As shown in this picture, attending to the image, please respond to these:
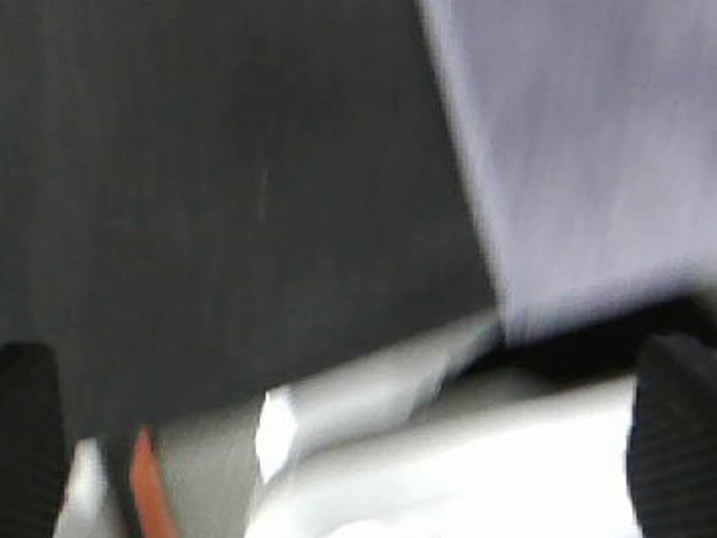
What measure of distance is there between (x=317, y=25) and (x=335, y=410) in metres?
0.108

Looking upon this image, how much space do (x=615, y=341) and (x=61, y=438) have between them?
20.0cm

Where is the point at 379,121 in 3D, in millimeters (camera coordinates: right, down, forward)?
(6, -39, 265)

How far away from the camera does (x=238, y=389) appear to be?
28.5 centimetres

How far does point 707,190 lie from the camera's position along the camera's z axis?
27.4 cm

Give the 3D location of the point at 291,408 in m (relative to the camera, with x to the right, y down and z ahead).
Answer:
(-0.019, 0.039, 0.287)

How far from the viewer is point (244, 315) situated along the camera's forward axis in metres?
0.279

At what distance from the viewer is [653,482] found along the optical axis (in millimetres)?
118

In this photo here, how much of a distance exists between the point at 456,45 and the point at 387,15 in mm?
20

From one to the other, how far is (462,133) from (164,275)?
9.0cm

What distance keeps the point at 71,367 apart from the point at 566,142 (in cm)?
15.0

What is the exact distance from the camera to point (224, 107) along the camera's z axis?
10.31 inches

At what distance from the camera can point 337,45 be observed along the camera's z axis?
10.16 inches

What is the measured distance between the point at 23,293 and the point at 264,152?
7.7 cm

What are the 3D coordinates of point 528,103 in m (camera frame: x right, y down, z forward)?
(0.046, -0.044, 0.265)

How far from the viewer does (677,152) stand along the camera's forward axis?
271 millimetres

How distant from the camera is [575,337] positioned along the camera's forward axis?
11.36 inches

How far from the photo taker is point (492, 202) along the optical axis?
27.2cm
